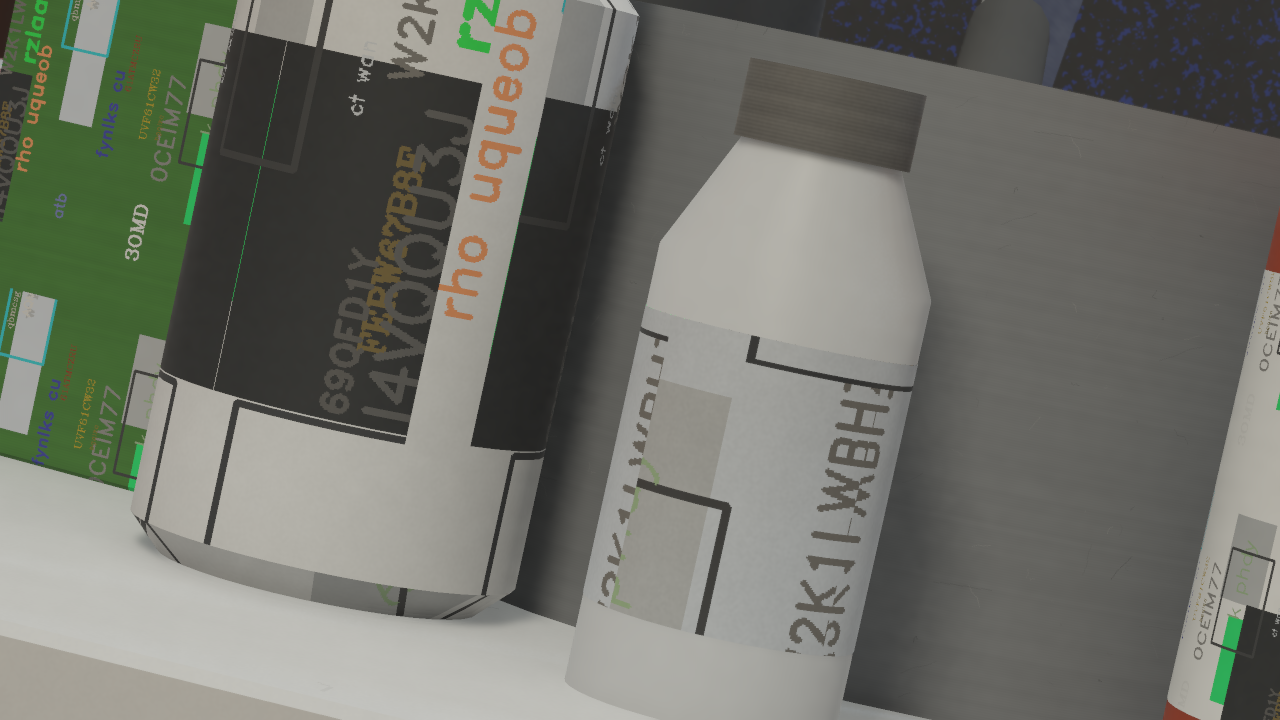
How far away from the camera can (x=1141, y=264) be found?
28.73 inches

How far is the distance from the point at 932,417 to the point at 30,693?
0.612ft

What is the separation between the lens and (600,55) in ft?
2.355

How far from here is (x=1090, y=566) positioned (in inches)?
28.97

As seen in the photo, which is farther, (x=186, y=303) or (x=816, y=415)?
(x=186, y=303)

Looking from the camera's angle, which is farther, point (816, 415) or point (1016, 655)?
point (1016, 655)

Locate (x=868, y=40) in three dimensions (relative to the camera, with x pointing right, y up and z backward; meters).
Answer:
(0.192, 0.269, -3.444)

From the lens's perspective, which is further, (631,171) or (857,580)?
(631,171)

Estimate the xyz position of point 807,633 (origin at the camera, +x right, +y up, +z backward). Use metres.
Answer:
(0.027, -0.045, -0.667)

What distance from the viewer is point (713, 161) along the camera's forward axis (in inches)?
29.18

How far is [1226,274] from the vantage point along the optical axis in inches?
28.95

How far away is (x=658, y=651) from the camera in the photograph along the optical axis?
66.5cm

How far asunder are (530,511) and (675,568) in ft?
0.259

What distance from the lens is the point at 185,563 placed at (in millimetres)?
722

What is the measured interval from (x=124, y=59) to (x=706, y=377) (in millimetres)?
199

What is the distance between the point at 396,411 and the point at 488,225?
36mm

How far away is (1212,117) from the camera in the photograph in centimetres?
352.5

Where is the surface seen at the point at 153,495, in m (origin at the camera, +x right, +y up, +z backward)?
(-0.086, -0.024, -0.723)

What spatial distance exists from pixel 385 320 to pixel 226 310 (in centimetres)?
3.0

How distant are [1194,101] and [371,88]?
9.420 ft

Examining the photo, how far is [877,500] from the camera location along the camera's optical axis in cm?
67.4
